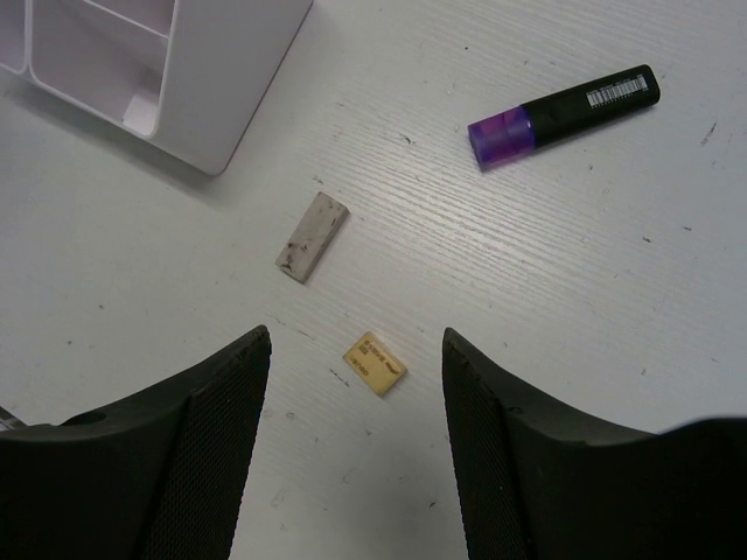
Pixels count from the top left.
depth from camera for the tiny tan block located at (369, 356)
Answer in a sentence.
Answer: As far as I can tell, the tiny tan block located at (369, 356) is 26.9 centimetres from the camera.
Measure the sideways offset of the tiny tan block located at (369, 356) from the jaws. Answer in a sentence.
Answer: The sideways correction needed to align the end effector with the tiny tan block located at (369, 356) is 0.3 centimetres right.
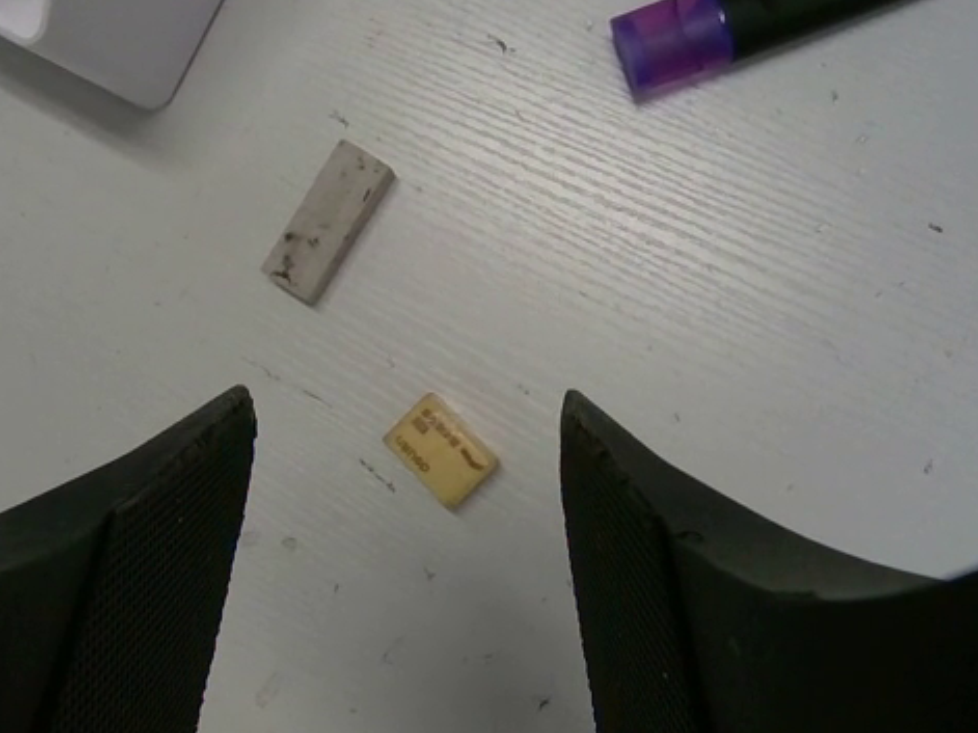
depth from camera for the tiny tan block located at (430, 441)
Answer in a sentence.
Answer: As far as I can tell, the tiny tan block located at (430, 441) is 26.5 centimetres from the camera.
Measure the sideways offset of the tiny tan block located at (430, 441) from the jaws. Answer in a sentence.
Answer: The sideways correction needed to align the end effector with the tiny tan block located at (430, 441) is 0.3 centimetres right.
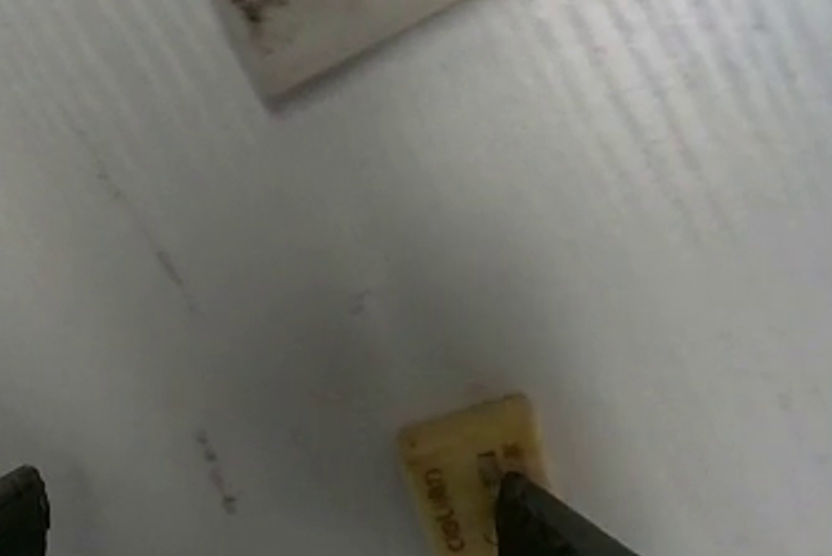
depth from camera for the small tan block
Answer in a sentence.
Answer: As far as I can tell, the small tan block is 15.8 centimetres from the camera.
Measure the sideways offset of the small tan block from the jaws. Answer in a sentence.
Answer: The sideways correction needed to align the end effector with the small tan block is 3.1 centimetres right.
